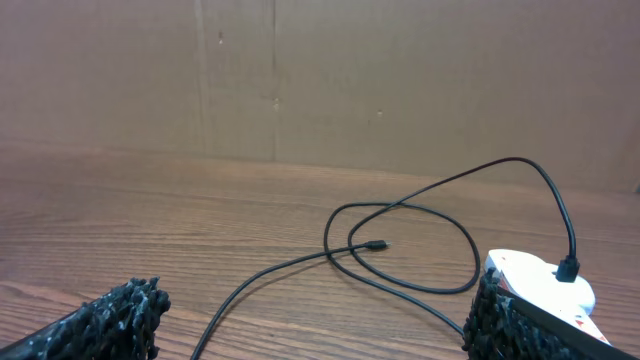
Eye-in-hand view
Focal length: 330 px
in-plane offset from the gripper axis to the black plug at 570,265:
0.21m right, 0.11m down
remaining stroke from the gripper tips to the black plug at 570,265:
0.15m
